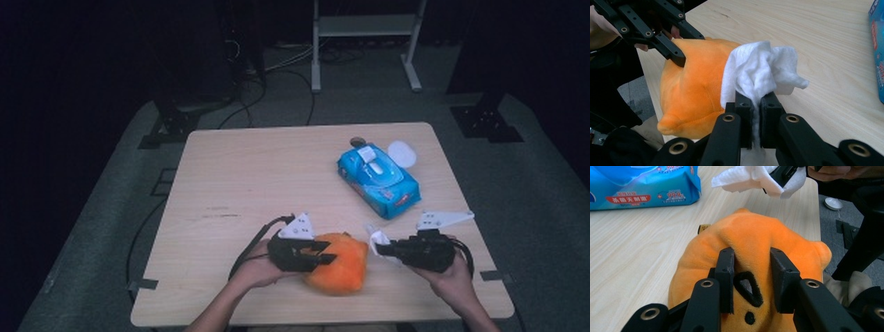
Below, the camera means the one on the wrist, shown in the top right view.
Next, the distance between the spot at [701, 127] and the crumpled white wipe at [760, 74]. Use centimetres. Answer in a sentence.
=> The distance from the spot at [701, 127] to the crumpled white wipe at [760, 74] is 6.7 centimetres.
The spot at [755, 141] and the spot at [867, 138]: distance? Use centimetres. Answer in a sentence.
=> Measured in 3D, the distance from the spot at [755, 141] to the spot at [867, 138] is 14.5 centimetres.
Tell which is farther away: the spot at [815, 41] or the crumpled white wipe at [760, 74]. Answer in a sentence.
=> Of the spot at [815, 41] and the crumpled white wipe at [760, 74], the more remote from the camera is the spot at [815, 41].
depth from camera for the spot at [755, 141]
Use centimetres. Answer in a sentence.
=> The range from the camera to the spot at [755, 141] is 8.2 centimetres.
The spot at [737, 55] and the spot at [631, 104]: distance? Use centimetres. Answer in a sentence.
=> The 3D distance between the spot at [737, 55] and the spot at [631, 104] comes to 158.9 centimetres.
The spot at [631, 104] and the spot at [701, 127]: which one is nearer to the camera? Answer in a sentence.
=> Between the spot at [631, 104] and the spot at [701, 127], the one more in the foreground is the spot at [701, 127].
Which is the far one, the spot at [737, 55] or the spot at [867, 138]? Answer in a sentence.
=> In this photo, of the spot at [737, 55] and the spot at [867, 138], the more distant one is the spot at [867, 138].
